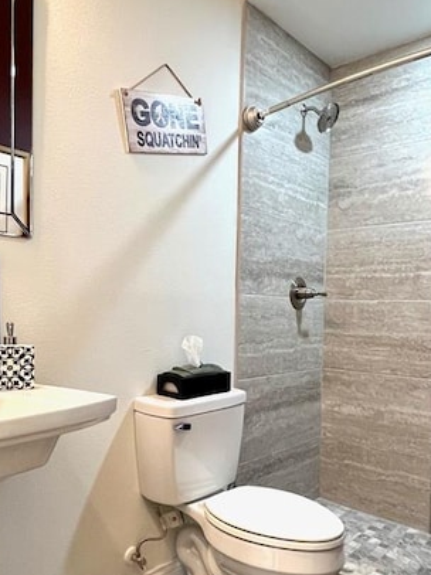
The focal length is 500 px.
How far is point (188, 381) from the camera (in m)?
1.669
